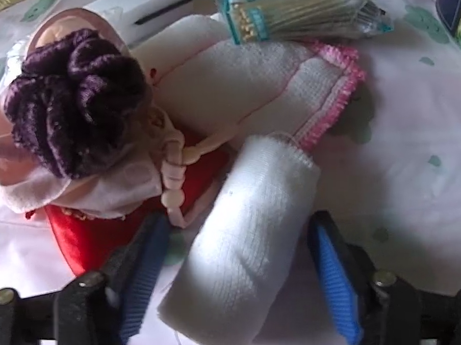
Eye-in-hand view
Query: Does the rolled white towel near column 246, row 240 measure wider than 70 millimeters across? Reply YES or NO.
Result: NO
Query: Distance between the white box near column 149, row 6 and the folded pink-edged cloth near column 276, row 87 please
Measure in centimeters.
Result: around 12.9 centimeters
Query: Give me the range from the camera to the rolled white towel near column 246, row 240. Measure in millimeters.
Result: around 95 millimeters
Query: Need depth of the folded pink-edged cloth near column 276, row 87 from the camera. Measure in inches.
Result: around 6.0 inches
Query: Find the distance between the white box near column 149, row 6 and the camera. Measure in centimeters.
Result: around 21.4 centimeters
